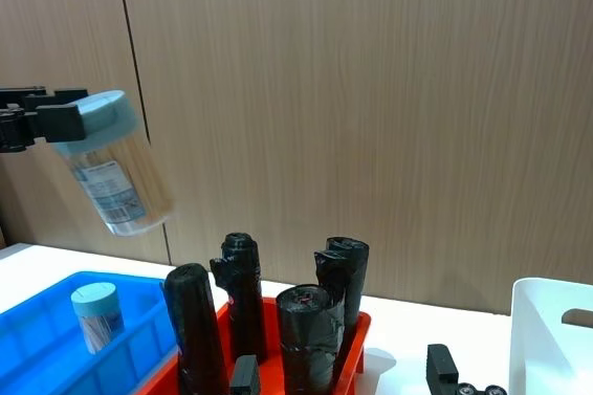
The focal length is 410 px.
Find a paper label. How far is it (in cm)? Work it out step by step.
Pixel: (115, 198)
Edges: (95, 167), (129, 221)
Size in the image = √((129 - 95)² + (221 - 167)²) = 64 px
True size ≈ 3.8 cm
Distance from the camera = focal length · true size / size in the image = 410 · 3.8 / 64 = 24.3 cm
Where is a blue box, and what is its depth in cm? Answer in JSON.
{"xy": [59, 389], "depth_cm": 36.7}
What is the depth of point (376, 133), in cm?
56.8
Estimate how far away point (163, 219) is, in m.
0.276
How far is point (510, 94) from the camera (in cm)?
50.1
